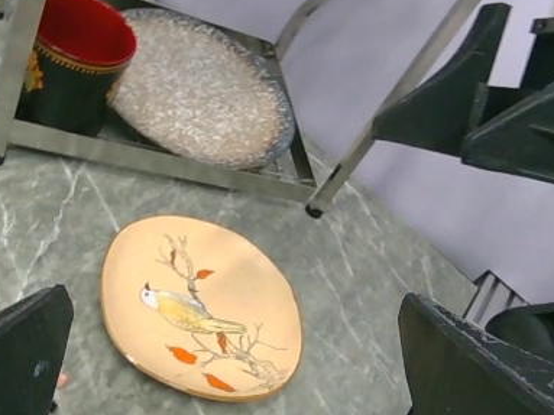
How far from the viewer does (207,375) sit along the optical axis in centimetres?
47.0

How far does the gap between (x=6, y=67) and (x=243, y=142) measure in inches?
11.83

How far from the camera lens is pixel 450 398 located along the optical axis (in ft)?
0.36

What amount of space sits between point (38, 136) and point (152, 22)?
28.4 centimetres

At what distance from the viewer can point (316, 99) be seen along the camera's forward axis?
0.91m

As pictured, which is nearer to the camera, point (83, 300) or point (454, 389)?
point (454, 389)

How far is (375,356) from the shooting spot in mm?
607

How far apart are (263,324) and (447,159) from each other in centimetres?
43.3

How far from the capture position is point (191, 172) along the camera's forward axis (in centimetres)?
63.4

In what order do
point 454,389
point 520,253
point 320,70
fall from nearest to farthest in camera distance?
1. point 454,389
2. point 520,253
3. point 320,70

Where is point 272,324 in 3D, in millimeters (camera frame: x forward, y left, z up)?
(542, 4, -113)

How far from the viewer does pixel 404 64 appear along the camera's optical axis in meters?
0.82

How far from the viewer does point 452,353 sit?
4.26 inches

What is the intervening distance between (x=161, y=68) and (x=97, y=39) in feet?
0.50

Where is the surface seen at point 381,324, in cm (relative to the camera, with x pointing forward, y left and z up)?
(64.8, -11.9, -13.5)

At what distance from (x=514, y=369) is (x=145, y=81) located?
0.65 metres

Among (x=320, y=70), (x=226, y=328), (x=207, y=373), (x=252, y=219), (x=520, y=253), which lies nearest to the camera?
(x=207, y=373)

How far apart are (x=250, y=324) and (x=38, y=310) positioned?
1.381 feet

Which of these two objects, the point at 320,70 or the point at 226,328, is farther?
the point at 320,70

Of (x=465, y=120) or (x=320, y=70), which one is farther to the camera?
(x=320, y=70)

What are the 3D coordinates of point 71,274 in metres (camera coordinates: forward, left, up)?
(0.488, 0.180, -0.058)

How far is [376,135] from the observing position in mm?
354

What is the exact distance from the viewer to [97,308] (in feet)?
1.57
